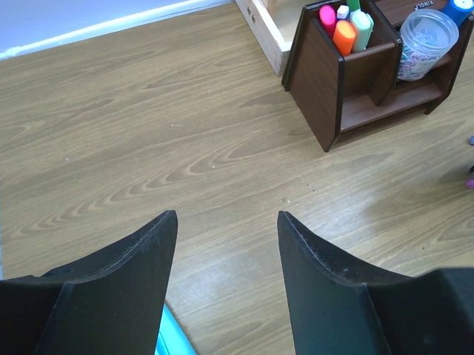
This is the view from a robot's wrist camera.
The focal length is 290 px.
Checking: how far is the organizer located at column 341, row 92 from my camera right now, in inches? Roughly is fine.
13 inches
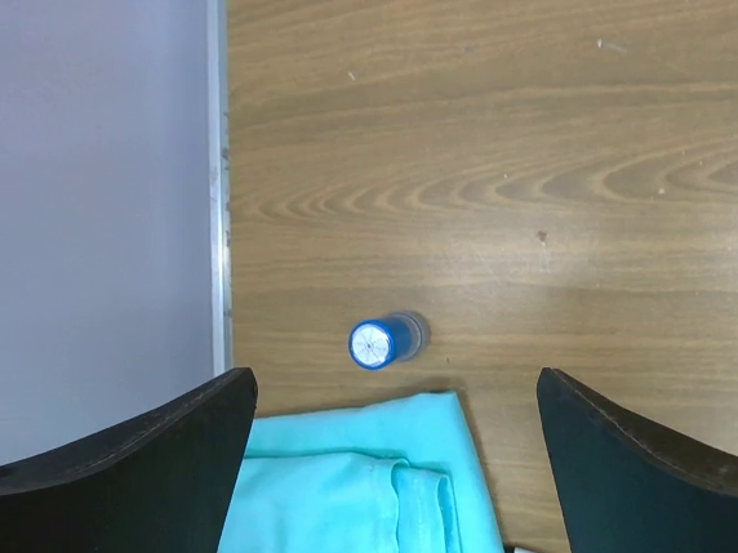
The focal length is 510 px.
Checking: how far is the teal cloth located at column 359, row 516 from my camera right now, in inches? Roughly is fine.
13 inches
